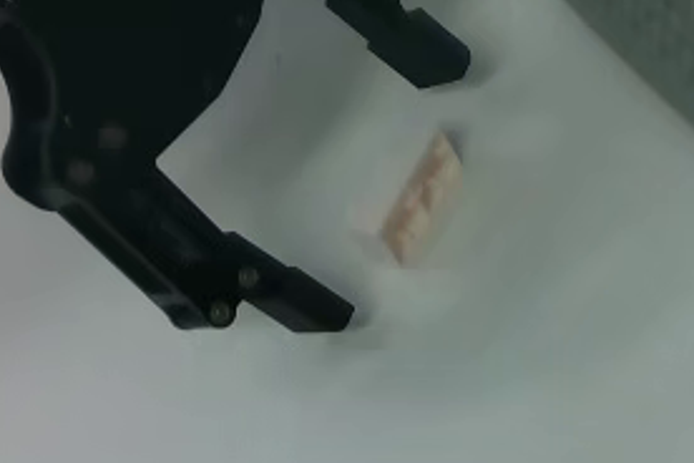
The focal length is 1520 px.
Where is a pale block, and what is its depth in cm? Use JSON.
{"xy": [418, 197], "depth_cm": 35.1}
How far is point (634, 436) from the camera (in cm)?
30.7
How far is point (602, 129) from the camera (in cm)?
35.2
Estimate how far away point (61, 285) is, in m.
0.39
